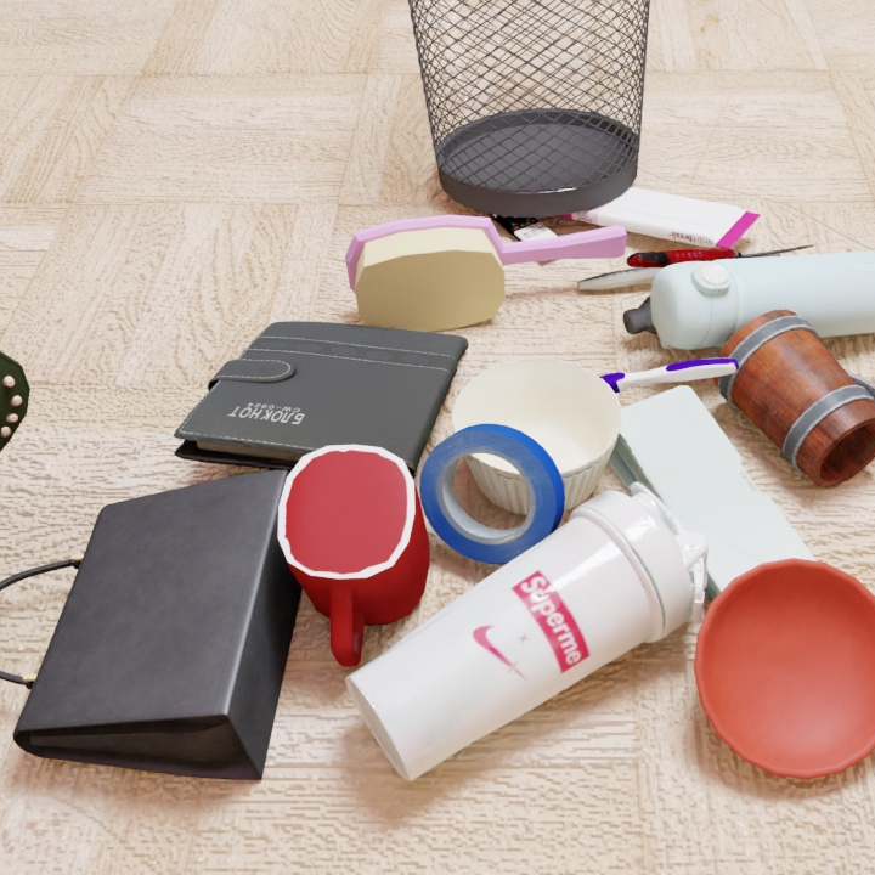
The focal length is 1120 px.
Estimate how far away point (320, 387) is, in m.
0.789
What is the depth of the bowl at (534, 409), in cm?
77.6
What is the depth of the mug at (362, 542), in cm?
67.6
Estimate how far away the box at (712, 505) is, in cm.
74.3
